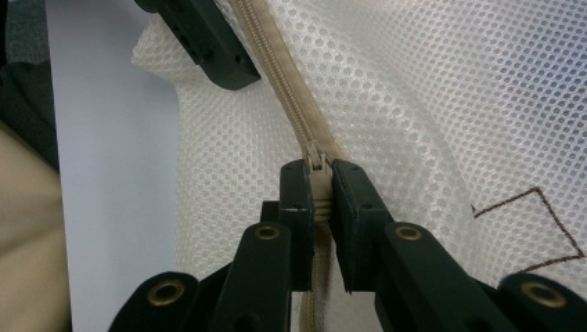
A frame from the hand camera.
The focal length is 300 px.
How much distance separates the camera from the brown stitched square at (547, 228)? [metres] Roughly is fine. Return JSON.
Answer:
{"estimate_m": 0.14}
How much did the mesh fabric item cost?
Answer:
The photo can't tell us what it cost.
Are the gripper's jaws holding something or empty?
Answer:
Holding something
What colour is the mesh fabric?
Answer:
White
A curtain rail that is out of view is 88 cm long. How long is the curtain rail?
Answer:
The curtain rail is 88 cm long.
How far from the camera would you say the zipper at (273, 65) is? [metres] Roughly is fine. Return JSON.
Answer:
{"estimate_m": 0.09}
